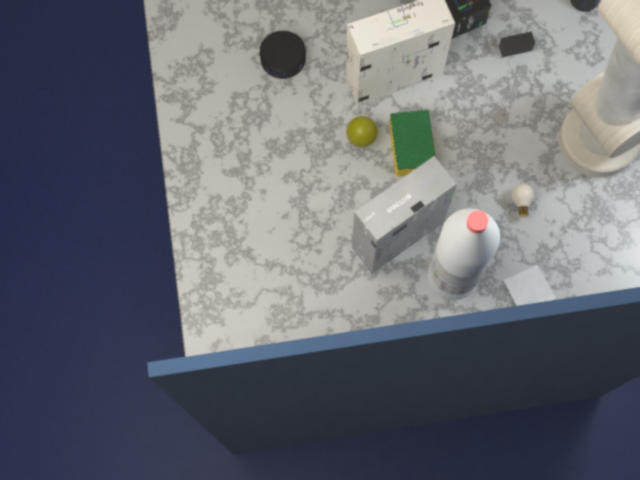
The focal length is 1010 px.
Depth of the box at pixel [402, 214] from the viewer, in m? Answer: Looks like 1.57 metres.
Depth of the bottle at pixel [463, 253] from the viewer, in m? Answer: Looks like 1.50 metres.
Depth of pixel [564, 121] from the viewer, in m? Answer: Looks like 1.79 metres.
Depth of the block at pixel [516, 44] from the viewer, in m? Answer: Looks like 1.84 metres.
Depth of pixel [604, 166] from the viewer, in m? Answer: Looks like 1.77 metres.
